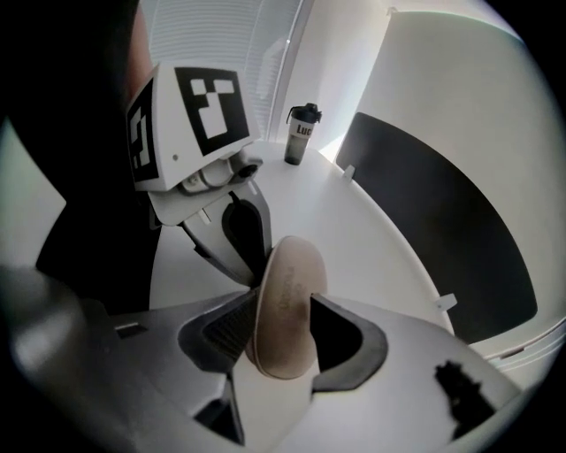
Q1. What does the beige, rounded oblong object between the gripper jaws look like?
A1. A glasses case

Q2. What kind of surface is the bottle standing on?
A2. A white tabletop

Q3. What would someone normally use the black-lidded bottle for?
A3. Carrying and drinking beverages

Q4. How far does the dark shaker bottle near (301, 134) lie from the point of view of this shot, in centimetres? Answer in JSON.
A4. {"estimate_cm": 38.3}

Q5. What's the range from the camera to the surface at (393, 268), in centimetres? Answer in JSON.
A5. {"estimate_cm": 26.1}

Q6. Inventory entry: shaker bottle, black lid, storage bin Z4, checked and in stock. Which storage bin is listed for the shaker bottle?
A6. The shaker bottle is listed in storage bin Z4.

